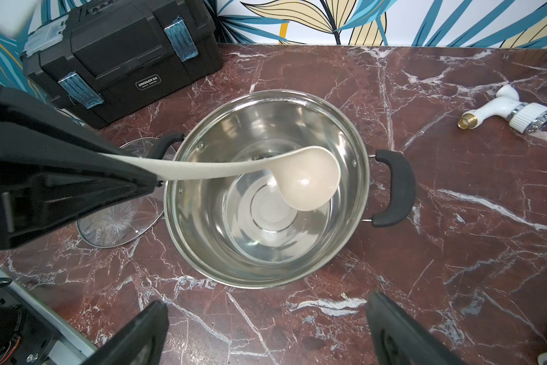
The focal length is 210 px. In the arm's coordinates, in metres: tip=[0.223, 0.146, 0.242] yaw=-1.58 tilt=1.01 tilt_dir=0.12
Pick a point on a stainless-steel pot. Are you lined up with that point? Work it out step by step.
Stainless-steel pot: at (253, 243)
Spot straight below the gripper: (300, 313)
Error right in the picture ≈ -0.069 m
Error up in the picture ≈ 0.092 m
Picture right, in the arm's axes = (cos(yaw), sin(yaw)) = (cos(-1.58), sin(-1.58)) = (-0.009, -1.000)
Picture up, in the arm's axes = (-sin(yaw), cos(yaw)) = (1.000, -0.009)
Move = error right × picture right + error up × picture up = -0.069 × (-0.009, -1.000) + 0.092 × (1.000, -0.009) = (0.093, 0.068) m
New position = tip + move = (0.223, 0.146) + (0.093, 0.068) = (0.316, 0.214) m
Distance to move = √(0.093² + 0.068²) = 0.115 m
Lined up (within 0.02 m)? 0.115 ≥ 0.02, so no
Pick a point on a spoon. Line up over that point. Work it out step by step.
Spoon: at (305, 170)
Spot straight below the gripper: (300, 313)
Error right in the picture ≈ 0.025 m
Error up in the picture ≈ 0.150 m
Picture right, in the arm's axes = (cos(yaw), sin(yaw)) = (cos(-1.58), sin(-1.58)) = (-0.009, -1.000)
Picture up, in the arm's axes = (-sin(yaw), cos(yaw)) = (1.000, -0.009)
Move = error right × picture right + error up × picture up = 0.025 × (-0.009, -1.000) + 0.150 × (1.000, -0.009) = (0.150, -0.026) m
New position = tip + move = (0.223, 0.146) + (0.150, -0.026) = (0.373, 0.120) m
Distance to move = √(0.150² + (-0.026)²) = 0.152 m
Lined up already (within 0.02 m)? 0.152 ≥ 0.02, so no
